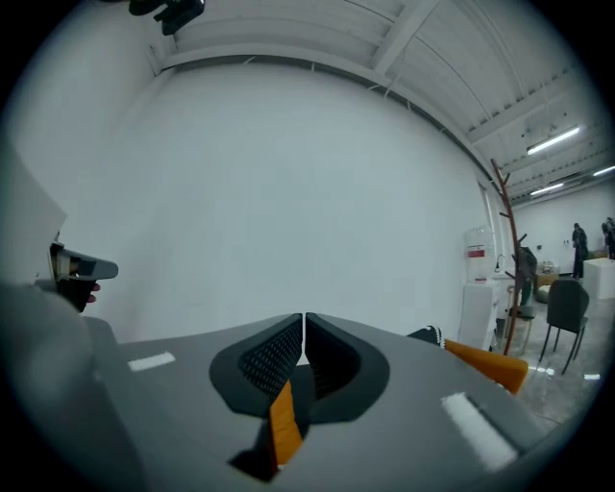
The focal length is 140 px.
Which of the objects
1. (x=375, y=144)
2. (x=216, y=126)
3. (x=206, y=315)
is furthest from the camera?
(x=375, y=144)

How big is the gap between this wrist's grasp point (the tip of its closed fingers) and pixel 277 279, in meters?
0.463

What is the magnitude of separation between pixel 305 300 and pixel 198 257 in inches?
17.97

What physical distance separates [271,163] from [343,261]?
55.0 cm

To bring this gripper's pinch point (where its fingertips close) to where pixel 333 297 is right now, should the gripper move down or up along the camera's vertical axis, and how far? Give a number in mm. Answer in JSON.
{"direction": "down", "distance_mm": 174}

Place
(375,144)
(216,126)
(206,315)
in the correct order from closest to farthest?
(206,315), (216,126), (375,144)

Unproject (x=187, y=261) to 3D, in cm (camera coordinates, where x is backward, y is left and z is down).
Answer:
(-47.7, 46.4, 7.0)

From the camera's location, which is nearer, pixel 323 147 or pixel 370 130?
pixel 323 147

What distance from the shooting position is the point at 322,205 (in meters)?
0.634

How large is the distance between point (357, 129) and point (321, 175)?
512mm

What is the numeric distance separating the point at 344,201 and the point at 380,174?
13.13 inches

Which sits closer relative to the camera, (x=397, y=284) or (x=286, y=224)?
(x=286, y=224)

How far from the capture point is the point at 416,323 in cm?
68.3

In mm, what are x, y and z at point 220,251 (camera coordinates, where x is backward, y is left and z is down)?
(-514, 330, 28)

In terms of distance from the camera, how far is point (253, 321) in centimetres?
50.3

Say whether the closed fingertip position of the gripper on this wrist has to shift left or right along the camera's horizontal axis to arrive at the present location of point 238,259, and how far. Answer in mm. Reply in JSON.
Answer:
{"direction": "left", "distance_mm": 251}

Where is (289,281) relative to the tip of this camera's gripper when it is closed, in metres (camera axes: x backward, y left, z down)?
(-0.452, 0.057, 0.093)

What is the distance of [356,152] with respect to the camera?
2.404 feet

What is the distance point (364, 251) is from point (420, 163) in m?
0.952

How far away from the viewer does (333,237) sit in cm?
62.6

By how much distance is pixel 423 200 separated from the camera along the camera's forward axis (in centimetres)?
82.2

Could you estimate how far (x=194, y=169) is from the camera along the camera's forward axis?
0.524 m

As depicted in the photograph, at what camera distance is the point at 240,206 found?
554 mm

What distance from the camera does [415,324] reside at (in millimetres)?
680

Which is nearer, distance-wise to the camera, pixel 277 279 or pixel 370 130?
pixel 277 279

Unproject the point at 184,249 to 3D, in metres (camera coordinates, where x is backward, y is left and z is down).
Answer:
(-0.479, 0.485, 0.021)

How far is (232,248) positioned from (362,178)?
721 mm
